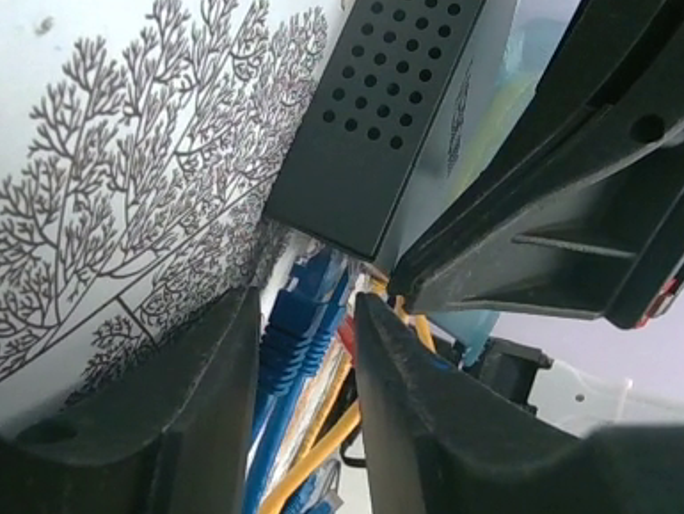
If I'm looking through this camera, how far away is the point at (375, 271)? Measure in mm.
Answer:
165
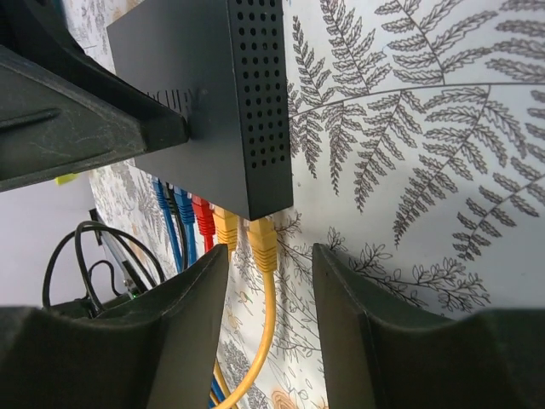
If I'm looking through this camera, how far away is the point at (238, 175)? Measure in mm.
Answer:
141
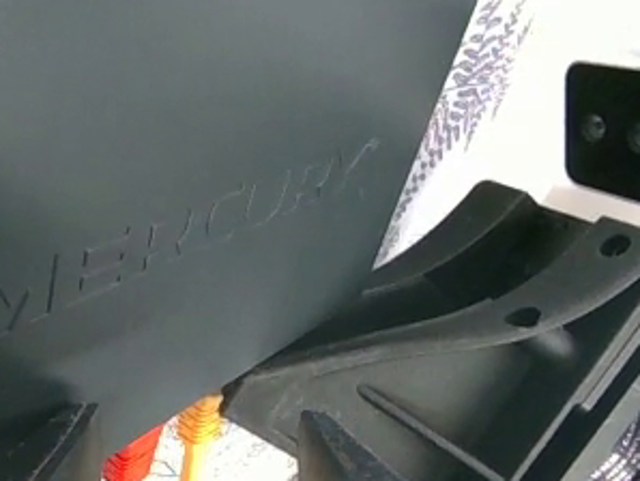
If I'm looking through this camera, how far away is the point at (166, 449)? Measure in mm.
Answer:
242
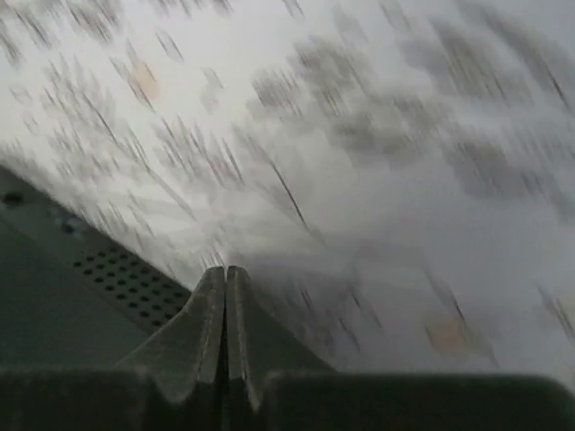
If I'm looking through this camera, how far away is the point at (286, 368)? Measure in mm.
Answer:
80
